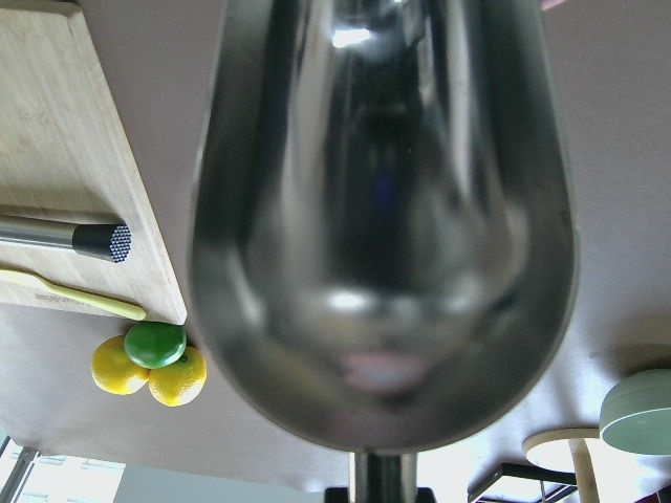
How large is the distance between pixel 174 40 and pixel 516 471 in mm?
760

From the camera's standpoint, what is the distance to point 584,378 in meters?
0.54

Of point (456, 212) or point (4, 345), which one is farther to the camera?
point (4, 345)

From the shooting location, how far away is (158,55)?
0.970ft

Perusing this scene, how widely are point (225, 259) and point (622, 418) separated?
1.647 feet

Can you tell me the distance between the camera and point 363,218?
0.11m

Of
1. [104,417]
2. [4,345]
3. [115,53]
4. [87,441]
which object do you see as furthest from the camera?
[87,441]

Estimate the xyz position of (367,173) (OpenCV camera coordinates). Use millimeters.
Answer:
(7, -18, 115)

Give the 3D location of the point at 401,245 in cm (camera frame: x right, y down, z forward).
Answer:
(1.4, -0.1, 10.4)

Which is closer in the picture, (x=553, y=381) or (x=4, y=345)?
(x=553, y=381)

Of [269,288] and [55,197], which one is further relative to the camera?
[55,197]

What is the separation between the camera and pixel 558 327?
0.19 metres

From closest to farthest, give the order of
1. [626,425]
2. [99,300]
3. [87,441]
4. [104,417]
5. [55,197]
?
[55,197], [99,300], [626,425], [104,417], [87,441]

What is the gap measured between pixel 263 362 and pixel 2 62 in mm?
307

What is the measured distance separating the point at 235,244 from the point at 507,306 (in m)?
0.06

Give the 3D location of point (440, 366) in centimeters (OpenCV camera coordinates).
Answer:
(2.0, 2.2, 9.3)

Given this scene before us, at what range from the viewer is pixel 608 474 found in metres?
0.73

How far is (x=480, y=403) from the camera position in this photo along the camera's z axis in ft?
0.32

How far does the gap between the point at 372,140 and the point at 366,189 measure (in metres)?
0.02

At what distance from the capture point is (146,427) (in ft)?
2.72

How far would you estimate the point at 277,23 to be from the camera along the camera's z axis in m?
0.14

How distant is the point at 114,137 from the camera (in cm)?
33.3

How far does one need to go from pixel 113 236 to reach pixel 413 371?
0.35 metres
